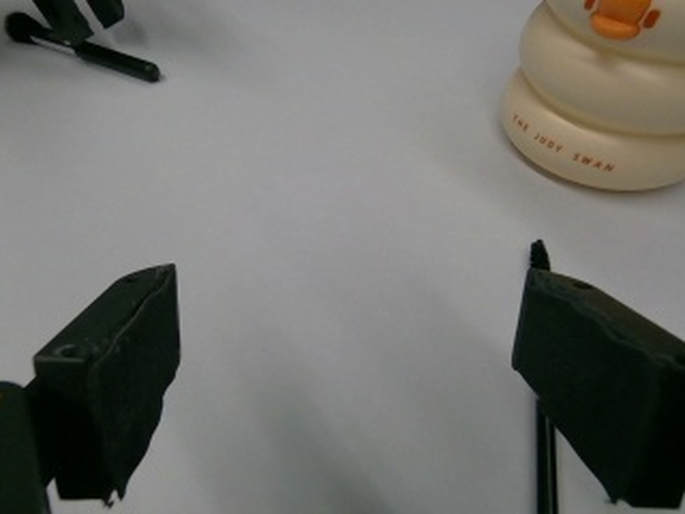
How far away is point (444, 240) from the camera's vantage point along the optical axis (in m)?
0.214

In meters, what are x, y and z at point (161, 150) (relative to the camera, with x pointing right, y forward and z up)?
(-0.103, 0.256, 0.060)

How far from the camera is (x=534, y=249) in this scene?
206mm

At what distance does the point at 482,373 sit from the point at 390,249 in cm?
6.6

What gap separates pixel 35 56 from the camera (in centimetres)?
32.7

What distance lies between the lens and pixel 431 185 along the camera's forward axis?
9.36 inches

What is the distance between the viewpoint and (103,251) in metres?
0.208

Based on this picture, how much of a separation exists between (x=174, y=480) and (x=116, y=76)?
27.7 cm

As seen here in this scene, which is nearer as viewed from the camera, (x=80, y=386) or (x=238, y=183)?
(x=80, y=386)

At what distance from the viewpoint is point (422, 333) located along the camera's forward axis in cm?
18.3

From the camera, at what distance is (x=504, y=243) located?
0.701ft

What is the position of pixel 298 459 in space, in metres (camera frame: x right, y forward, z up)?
(-0.015, 0.152, -0.066)

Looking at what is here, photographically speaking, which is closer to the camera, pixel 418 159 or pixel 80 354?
pixel 80 354

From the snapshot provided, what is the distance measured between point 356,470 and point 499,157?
17.7 centimetres

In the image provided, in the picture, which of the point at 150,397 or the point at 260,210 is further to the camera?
the point at 260,210

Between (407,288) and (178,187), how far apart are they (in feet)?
0.423

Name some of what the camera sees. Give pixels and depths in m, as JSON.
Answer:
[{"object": "stick", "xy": [538, 258], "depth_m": 0.204}, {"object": "cream holder", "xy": [619, 106], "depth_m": 0.200}]

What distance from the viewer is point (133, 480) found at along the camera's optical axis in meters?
0.145
